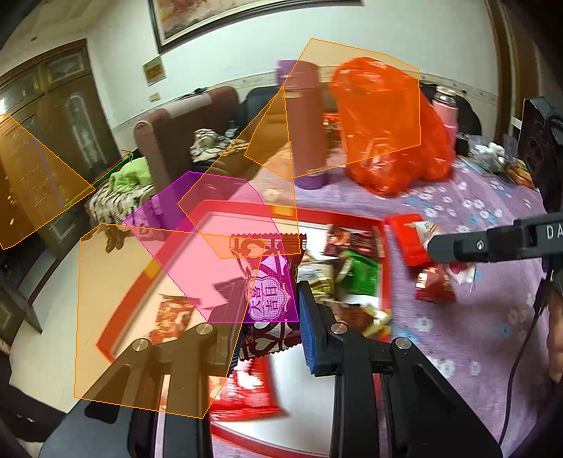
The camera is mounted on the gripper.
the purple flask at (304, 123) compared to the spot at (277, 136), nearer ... The purple flask at (304, 123).
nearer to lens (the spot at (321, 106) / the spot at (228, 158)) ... The spot at (321, 106).
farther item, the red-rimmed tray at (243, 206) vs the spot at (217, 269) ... The red-rimmed tray at (243, 206).
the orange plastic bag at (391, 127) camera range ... 0.288 m.
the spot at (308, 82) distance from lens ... 0.256 m.
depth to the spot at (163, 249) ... 0.255 m.
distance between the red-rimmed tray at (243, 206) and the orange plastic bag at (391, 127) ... 0.273 m.
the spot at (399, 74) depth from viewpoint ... 0.228 m.
